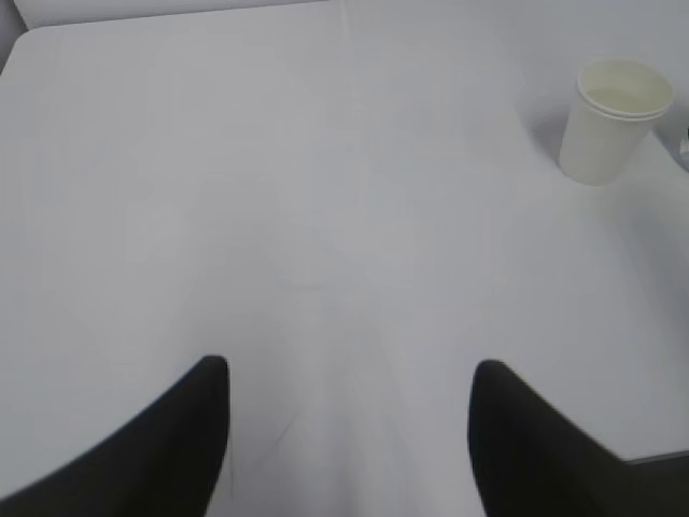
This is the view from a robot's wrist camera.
Q: How far back from the lens is the cup at column 615, row 121?
A: 0.402 m
Q: How far would I have to move to get from the surface at column 579, row 243 to the cup at column 615, row 121 in a straight line?
A: 0.096 m
Q: the camera and the surface at column 579, row 243 more than 0.3 m apart? Reply YES or NO.
A: YES
Q: Distance of the surface at column 109, row 123 from camera < 0.28 m? Reply YES or NO.
A: NO
Q: please estimate depth for the surface at column 215, row 187
A: 0.467 m
Q: For this image, determine the depth of the surface at column 256, row 24.
A: 0.626 m
Q: How far away from the viewer does the surface at column 24, row 260 sit?
A: 0.424 m
Q: Of the surface at column 516, row 207 and the surface at column 378, row 330, which sits deeper in the scene?
A: The surface at column 516, row 207
